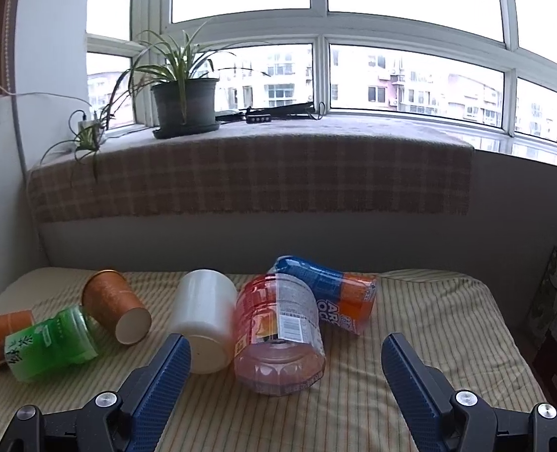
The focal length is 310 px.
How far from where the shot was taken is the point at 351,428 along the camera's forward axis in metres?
0.215

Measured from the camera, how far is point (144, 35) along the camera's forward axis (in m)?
1.015

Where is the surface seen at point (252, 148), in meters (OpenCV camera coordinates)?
(-0.043, -0.127, 0.486)

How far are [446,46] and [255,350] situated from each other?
1.341m

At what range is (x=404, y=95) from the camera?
112.7 cm

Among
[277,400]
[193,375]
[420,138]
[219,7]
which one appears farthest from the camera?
[219,7]

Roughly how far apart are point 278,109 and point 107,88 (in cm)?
66.0

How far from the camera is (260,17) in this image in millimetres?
1014

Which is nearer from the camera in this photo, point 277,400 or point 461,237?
point 277,400

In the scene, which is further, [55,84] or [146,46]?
[146,46]

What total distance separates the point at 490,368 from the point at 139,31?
4.838 ft

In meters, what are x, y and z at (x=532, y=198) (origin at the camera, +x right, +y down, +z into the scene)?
(0.514, -0.073, 0.465)

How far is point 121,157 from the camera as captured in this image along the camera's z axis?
50.7 centimetres

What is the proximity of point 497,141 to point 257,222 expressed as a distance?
1145mm

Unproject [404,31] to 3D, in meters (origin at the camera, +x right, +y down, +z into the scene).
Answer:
(0.494, -0.803, 0.979)

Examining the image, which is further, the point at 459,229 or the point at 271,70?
the point at 271,70

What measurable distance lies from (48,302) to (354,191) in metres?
0.543

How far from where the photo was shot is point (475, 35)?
0.960 meters

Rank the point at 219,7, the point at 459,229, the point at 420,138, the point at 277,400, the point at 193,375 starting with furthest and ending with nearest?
1. the point at 219,7
2. the point at 459,229
3. the point at 420,138
4. the point at 193,375
5. the point at 277,400

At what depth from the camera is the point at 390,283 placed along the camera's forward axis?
1.316 ft

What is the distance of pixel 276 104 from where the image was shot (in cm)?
120.5

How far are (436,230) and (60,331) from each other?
590mm

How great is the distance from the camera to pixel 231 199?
521 millimetres
